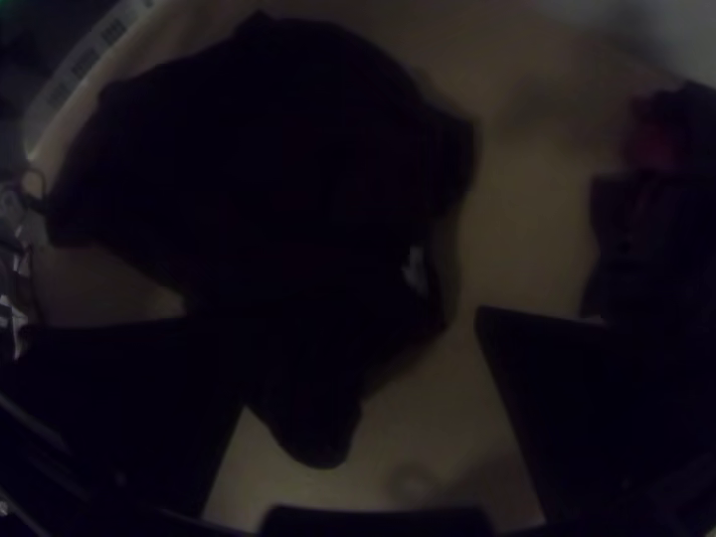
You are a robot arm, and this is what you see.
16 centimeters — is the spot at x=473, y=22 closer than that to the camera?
Nope
